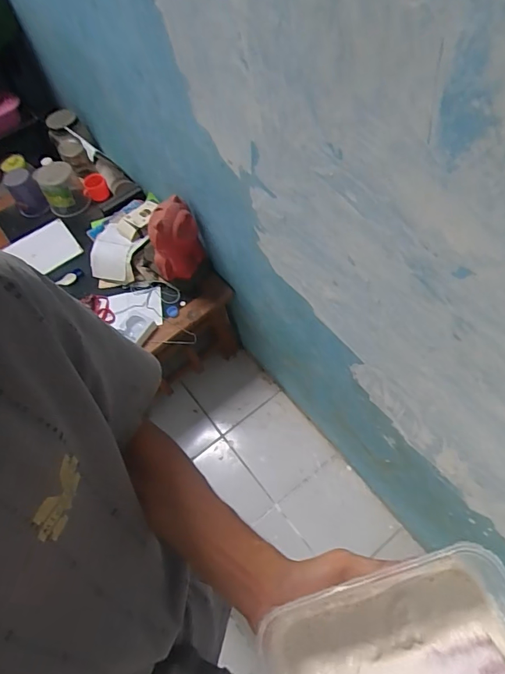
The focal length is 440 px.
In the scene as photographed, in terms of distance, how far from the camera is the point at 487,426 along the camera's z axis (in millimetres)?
700

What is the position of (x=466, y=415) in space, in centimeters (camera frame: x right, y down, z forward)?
(36.1, 13.3, 73.7)

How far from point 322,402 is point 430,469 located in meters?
0.443

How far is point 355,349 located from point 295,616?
26.98 inches

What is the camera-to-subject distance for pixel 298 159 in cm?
69.4

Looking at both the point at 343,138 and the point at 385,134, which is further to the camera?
the point at 343,138

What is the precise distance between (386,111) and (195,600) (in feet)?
2.013

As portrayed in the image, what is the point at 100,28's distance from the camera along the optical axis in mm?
1054

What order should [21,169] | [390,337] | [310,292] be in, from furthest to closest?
[21,169] → [310,292] → [390,337]

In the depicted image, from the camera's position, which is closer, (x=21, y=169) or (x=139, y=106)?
(x=139, y=106)

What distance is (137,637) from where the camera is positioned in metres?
0.399

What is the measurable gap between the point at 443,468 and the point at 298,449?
726 mm

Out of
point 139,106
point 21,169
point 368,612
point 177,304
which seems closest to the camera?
point 368,612

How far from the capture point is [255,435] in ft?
5.389

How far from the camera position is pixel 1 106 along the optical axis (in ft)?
5.401

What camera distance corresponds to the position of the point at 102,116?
4.648 ft

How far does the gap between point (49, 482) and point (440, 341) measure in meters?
0.576

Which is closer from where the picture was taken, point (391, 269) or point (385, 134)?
point (385, 134)

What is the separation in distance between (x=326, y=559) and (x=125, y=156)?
147.0 centimetres

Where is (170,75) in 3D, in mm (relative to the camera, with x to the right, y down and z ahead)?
(-165, -529, 881)

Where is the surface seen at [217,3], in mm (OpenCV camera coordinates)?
(-51, -485, 633)

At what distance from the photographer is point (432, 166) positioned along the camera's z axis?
0.477 metres

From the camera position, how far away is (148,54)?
0.903 metres
